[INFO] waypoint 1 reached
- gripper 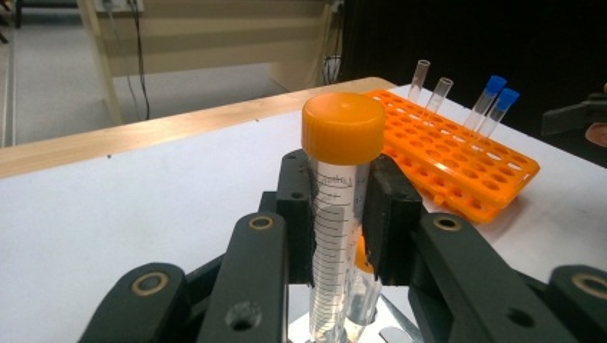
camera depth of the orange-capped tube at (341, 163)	8.3 cm
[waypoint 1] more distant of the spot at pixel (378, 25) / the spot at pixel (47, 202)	the spot at pixel (378, 25)
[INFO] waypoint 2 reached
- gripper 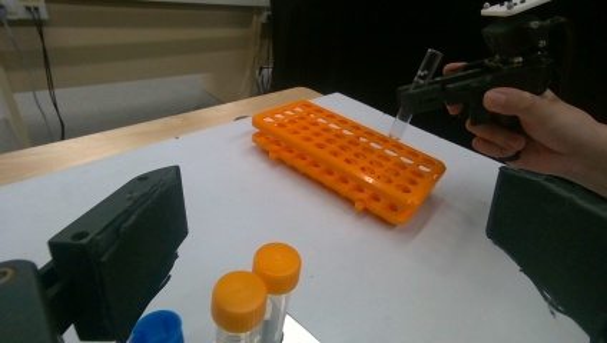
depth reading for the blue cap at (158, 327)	20.7 cm
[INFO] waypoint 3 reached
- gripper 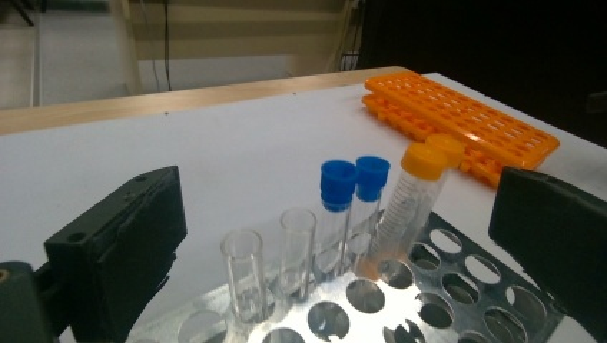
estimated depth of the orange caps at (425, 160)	15.1 cm
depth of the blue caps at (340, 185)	12.8 cm
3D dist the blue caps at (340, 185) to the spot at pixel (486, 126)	34.8 cm
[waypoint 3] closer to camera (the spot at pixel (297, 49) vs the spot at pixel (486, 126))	the spot at pixel (486, 126)
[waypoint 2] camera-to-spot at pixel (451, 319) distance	27.0 cm
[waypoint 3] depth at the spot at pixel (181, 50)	148.4 cm
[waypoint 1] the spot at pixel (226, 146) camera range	40.5 cm
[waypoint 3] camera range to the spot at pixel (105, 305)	5.8 cm
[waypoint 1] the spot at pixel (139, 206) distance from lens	30.2 cm
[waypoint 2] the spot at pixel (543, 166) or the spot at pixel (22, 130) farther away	the spot at pixel (22, 130)
